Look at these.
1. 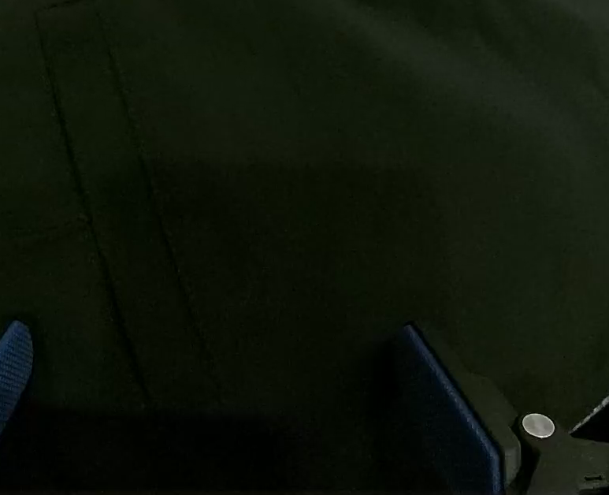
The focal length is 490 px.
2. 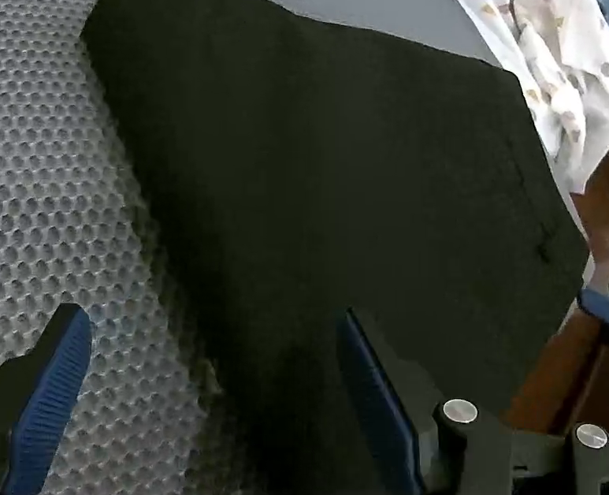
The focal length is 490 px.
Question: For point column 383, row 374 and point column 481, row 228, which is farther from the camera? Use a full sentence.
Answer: Ranking point column 383, row 374 and point column 481, row 228 by depth, the farther comes out as point column 481, row 228.

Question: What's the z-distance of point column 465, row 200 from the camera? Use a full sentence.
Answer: The estimated depth of point column 465, row 200 from the camera is 0.245 m.

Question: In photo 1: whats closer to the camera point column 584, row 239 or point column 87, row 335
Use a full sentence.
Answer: Between point column 584, row 239 and point column 87, row 335, the lens is nearest to point column 87, row 335.

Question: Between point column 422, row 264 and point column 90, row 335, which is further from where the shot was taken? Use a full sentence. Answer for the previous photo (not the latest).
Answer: As for point column 90, row 335 and point column 422, row 264, the farther away is point column 422, row 264.

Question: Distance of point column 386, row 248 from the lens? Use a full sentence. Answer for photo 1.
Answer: Along the camera's viewing axis, point column 386, row 248 is 0.129 m out.

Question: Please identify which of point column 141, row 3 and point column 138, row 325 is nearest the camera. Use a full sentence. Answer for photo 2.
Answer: Of point column 141, row 3 and point column 138, row 325, the lower depth value goes to point column 138, row 325.

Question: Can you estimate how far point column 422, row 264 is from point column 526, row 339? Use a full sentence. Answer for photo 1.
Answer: Point column 526, row 339 and point column 422, row 264 are 0.045 m apart.

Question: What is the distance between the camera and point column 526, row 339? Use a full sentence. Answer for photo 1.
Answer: The camera sees point column 526, row 339 at a depth of 0.140 m.

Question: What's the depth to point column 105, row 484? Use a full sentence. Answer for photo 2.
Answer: Point column 105, row 484 has a depth from the camera of 0.122 m.

